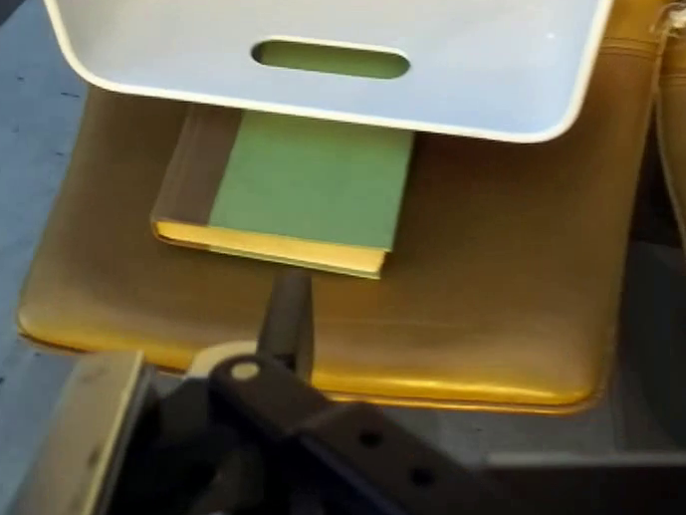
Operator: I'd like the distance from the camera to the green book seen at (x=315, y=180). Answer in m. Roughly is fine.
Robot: around 0.44 m
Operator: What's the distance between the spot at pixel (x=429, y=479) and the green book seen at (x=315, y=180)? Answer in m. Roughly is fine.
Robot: around 0.36 m
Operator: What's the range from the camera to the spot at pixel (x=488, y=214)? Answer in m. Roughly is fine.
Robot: around 0.46 m
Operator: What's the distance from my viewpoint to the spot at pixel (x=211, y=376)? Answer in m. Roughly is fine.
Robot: around 0.12 m
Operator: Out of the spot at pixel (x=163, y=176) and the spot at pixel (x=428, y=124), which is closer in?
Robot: the spot at pixel (x=428, y=124)
